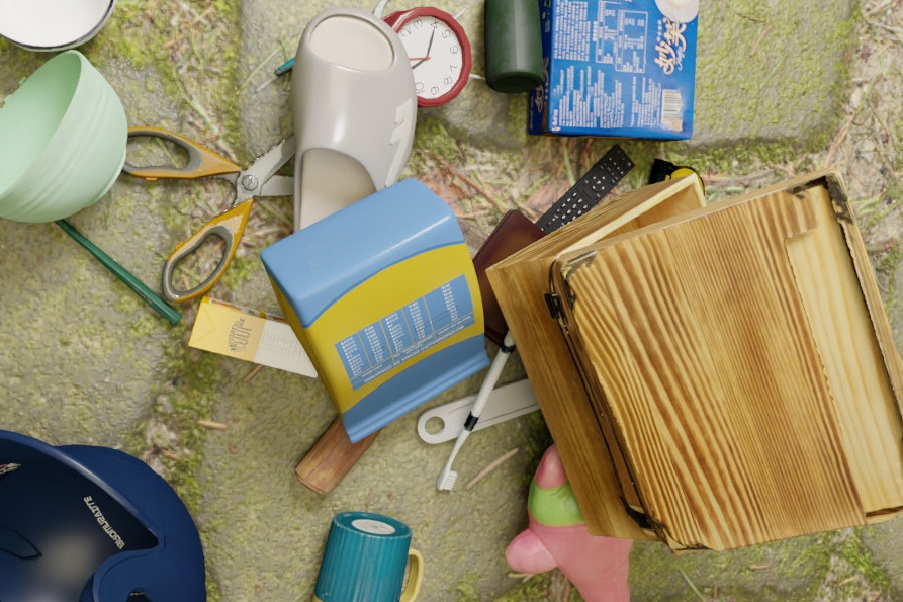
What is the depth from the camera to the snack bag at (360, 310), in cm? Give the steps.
Opposite edges: (335, 211), (429, 401)
True size across the line of sight ≈ 18.7 cm
Apparent size = √((429 - 335)² + (401 - 211)²) = 212 px
Focal length ≈ 930 px
Distance from the camera = focal length · true size / apparent size = 930 · 18.7 / 212 = 82.0 cm
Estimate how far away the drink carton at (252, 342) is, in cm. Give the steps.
Opposite edges: (188, 340), (317, 374)
True size across the line of sight ≈ 12.2 cm
Apparent size = √((317 - 188)² + (374 - 340)²) = 133 px
Distance from the camera = focal length · true size / apparent size = 930 · 12.2 / 133 = 85.3 cm
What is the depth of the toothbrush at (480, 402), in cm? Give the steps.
Opposite edges: (510, 335), (441, 491)
True size across the line of sight ≈ 16.8 cm
Apparent size = √((510 - 441)² + (491 - 335)²) = 171 px
Distance from the camera = focal length · true size / apparent size = 930 · 16.8 / 171 = 91.4 cm
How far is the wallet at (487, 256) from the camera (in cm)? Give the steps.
Opposite edges: (529, 219), (484, 335)
True size across the line of sight ≈ 12.1 cm
Apparent size = √((529 - 484)² + (335 - 219)²) = 124 px
Distance from the camera = focal length · true size / apparent size = 930 · 12.1 / 124 = 90.8 cm
